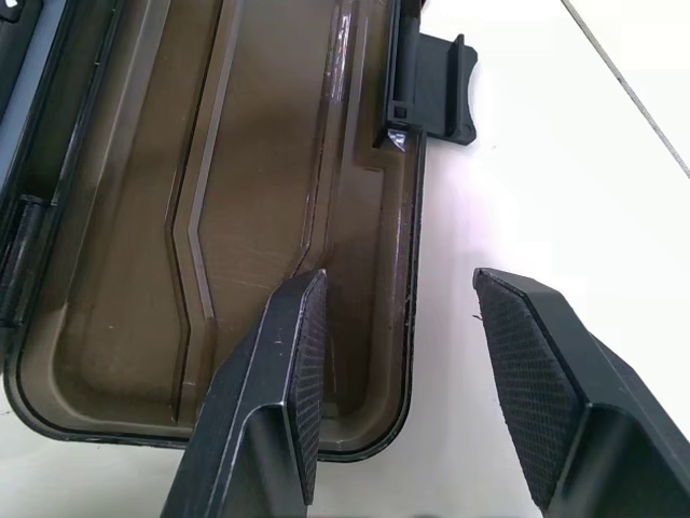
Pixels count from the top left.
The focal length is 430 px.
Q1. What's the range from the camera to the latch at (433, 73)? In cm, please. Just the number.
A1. 12.5

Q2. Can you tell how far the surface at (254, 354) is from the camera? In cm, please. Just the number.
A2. 6.7

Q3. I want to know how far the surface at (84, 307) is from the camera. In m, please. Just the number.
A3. 0.093

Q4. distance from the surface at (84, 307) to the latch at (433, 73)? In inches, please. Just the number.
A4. 4.4

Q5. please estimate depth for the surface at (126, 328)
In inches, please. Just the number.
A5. 3.7

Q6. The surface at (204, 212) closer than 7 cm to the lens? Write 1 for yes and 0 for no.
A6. 0

